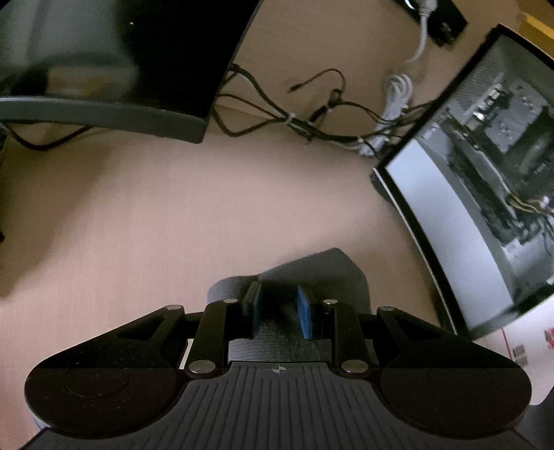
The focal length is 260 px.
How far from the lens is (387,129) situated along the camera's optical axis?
45.1 centimetres

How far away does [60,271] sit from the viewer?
0.147 metres

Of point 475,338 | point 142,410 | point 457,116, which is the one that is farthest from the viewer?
point 457,116

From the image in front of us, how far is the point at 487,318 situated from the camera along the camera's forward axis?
26.2cm

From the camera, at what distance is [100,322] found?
0.146m

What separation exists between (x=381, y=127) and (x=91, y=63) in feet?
1.590

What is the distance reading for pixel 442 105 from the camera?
13.44 inches

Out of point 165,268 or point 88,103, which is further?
point 165,268

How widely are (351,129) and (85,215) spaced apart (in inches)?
17.47

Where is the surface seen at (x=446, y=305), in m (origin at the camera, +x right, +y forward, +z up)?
(0.259, 0.328, -0.120)

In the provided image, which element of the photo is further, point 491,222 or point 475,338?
point 491,222

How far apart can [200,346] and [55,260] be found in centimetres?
17.1

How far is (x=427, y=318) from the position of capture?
1.061 feet

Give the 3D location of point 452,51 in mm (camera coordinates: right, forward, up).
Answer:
(336, 328, 339)

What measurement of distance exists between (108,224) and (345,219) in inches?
11.56

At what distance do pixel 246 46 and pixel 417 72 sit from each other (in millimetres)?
317

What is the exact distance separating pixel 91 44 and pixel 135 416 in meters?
0.178

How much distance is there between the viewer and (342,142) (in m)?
0.458

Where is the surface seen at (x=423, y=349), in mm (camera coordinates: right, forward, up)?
(43, 62, -36)

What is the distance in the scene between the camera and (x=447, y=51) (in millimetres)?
329

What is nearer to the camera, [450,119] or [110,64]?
[110,64]

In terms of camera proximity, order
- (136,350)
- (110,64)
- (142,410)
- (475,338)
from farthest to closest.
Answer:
(475,338) → (110,64) → (136,350) → (142,410)

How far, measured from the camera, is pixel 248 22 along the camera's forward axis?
0.117 metres
